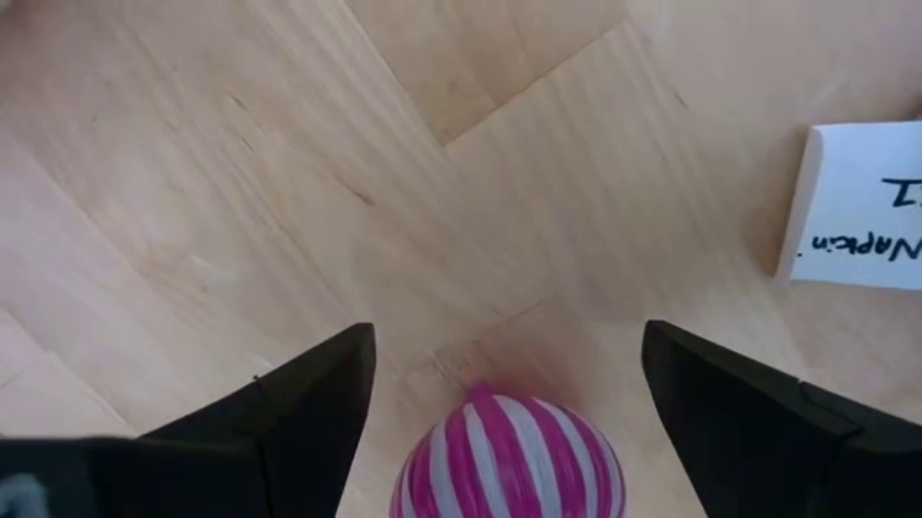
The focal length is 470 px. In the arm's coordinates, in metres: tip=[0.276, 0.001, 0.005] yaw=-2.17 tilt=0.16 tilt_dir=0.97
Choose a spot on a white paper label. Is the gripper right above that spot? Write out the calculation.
White paper label: pixel (863, 202)
Spot straight below the gripper: (512, 307)
Gap right in the image: about 0.075 m
Gap up in the image: about 0.033 m
Image right, in the arm's axes = (cos(yaw), sin(yaw)) = (cos(-2.17), sin(-2.17)) = (-0.564, -0.826)
Image up, in the arm's axes = (-sin(yaw), cos(yaw)) = (0.826, -0.564)
Move = gap right * image right + gap up * image up = 0.075 * (-0.564, -0.826) + 0.033 * (0.826, -0.564) = (-0.015, -0.081) m
New position = tip + move = (0.276, 0.001) + (-0.015, -0.081) = (0.261, -0.080) m
Length of the move = sqrt((-0.015)^2 + (-0.081)^2) = 0.082 m
Lined up (within 0.02 m)? 0.082 >= 0.02, so no
